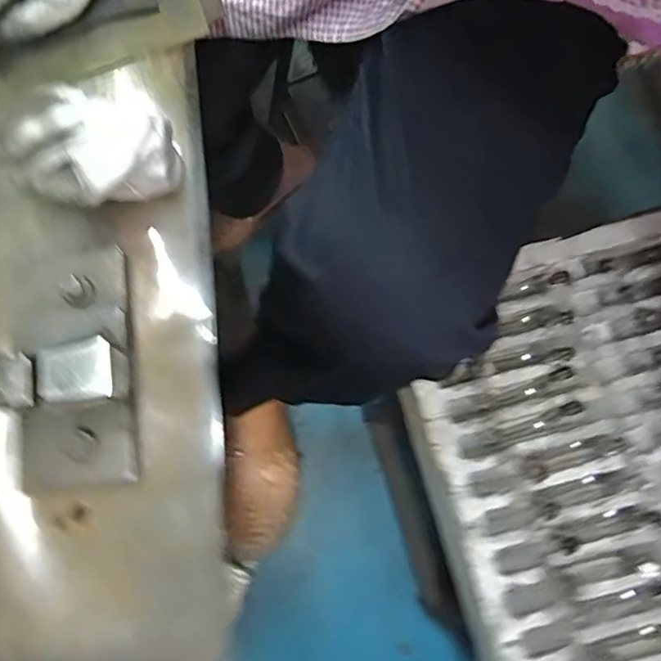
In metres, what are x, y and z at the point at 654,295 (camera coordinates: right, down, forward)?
(0.334, -0.041, 0.660)

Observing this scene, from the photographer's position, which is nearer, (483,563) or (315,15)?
(315,15)

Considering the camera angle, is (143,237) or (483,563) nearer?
(143,237)

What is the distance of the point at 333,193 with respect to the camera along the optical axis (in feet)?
1.110

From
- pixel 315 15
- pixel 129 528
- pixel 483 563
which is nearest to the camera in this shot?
pixel 129 528

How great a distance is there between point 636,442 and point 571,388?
7.3 cm

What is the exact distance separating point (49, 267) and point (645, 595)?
60.2 centimetres

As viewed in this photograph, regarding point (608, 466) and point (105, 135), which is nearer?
point (105, 135)

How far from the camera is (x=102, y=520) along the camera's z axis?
321mm

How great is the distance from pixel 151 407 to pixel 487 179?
23.5 cm

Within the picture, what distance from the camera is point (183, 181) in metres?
0.361

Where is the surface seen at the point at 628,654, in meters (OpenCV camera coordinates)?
(0.266, 0.292, 0.596)

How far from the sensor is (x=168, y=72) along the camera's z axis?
377mm

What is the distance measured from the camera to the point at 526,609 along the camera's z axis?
0.572 m

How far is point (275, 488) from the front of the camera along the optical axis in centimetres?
68.3

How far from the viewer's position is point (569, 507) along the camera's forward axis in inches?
24.14

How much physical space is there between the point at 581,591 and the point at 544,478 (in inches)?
4.09

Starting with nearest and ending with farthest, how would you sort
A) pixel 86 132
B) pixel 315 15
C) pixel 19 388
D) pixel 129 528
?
1. pixel 19 388
2. pixel 86 132
3. pixel 129 528
4. pixel 315 15

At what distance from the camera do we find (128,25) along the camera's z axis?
1.226ft

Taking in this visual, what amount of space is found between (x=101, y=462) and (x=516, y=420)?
1.453 feet

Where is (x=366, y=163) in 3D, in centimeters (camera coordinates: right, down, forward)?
(1.9, -10.0, 34.3)

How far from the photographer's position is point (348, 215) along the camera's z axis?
0.325 metres

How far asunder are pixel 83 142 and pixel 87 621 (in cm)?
25.5
